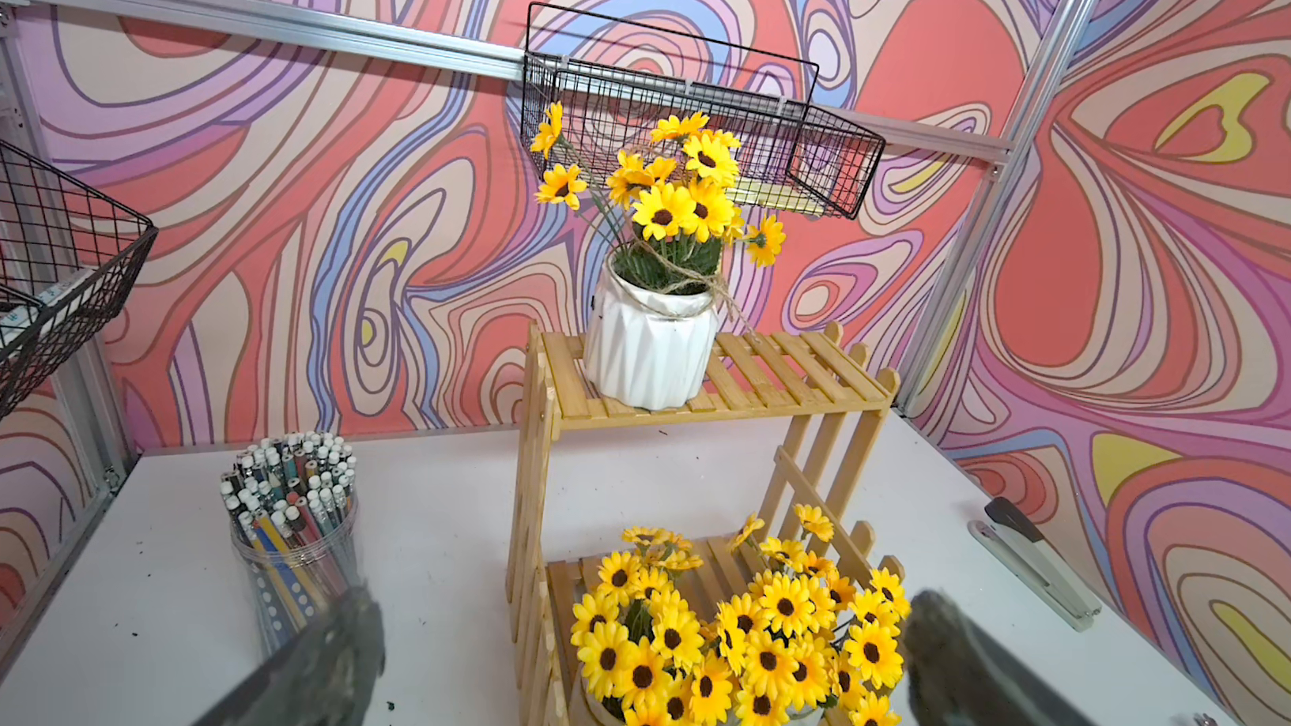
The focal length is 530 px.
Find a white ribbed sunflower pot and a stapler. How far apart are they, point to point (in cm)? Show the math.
White ribbed sunflower pot: pixel (648, 344), depth ≈ 34.4 cm
Stapler: pixel (1012, 539), depth ≈ 69.4 cm
Difference across the image ≈ 55.0 cm
Depth difference = 69.4 - 34.4 = 35.0 cm
Distance = √(difference across the image² + depth difference²) = √(55.0² + 35.0²) = 65.2 cm
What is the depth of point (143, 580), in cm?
48.7
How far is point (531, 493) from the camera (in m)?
0.40
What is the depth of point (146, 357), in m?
0.59
